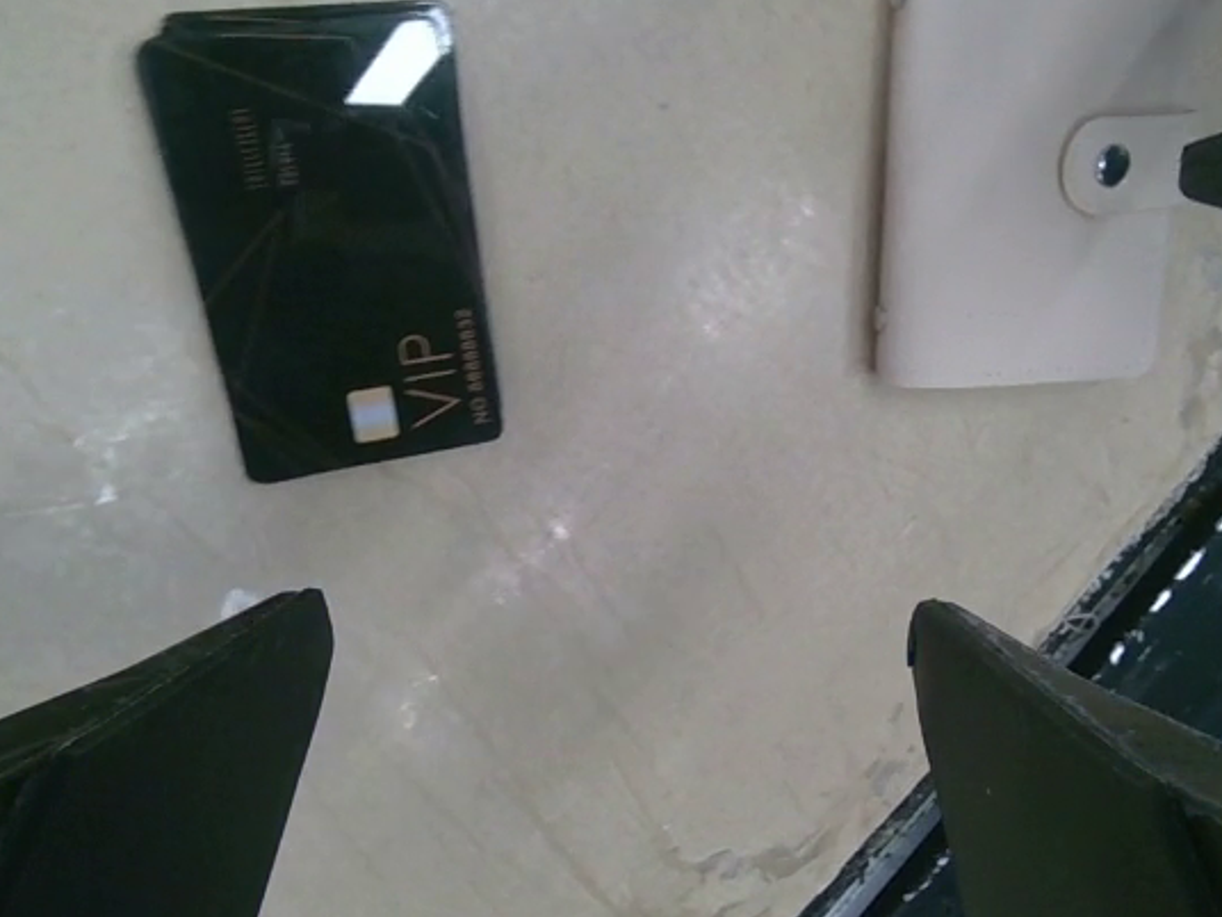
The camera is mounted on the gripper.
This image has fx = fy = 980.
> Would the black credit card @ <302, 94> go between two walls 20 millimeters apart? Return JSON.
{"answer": false}
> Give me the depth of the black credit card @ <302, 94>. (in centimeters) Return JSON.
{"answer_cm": 18.5}
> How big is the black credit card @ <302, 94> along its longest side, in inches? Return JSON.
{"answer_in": 3.5}
